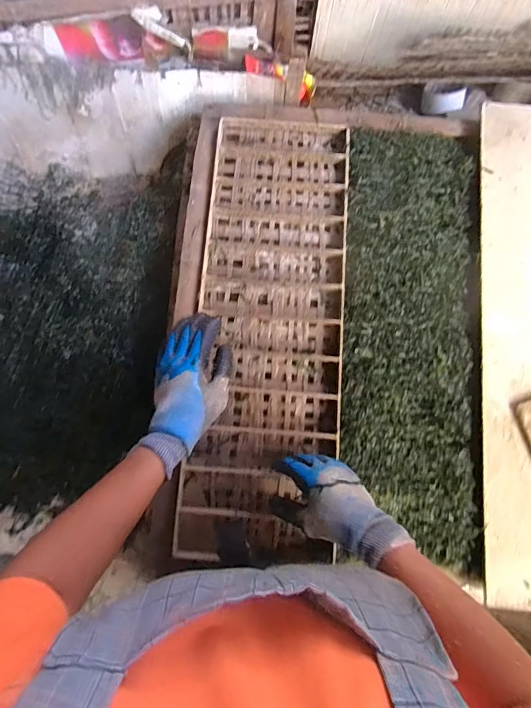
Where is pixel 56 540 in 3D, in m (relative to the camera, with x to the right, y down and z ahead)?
(-0.199, 0.176, 0.392)

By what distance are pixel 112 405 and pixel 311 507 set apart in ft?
1.229

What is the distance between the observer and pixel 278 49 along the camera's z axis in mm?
775

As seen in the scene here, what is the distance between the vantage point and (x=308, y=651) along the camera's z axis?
248mm

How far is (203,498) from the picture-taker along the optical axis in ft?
2.016

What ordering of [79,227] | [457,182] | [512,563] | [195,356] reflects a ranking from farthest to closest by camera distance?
[79,227]
[457,182]
[512,563]
[195,356]

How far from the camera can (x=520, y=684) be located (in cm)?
35.1

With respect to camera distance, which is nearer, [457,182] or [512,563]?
[512,563]

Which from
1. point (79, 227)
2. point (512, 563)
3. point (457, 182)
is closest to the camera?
point (512, 563)

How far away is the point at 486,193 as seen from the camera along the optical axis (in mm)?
669

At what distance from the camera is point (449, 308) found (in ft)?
2.175

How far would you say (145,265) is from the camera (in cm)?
75.3

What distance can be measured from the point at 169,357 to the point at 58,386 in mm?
249

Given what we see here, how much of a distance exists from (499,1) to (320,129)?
1.307ft

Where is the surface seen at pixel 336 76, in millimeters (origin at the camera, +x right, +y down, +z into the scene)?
(150, -588, 822)

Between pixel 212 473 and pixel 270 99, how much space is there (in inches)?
27.17

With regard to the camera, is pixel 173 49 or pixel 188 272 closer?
pixel 188 272

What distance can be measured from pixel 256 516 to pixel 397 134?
687mm

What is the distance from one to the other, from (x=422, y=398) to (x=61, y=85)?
87.5 centimetres

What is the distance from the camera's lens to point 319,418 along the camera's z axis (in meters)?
0.642

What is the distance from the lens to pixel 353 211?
2.204 ft

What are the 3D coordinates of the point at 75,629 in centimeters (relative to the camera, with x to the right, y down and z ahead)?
(-11.8, 17.1, 25.9)

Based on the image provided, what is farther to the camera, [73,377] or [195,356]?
[73,377]
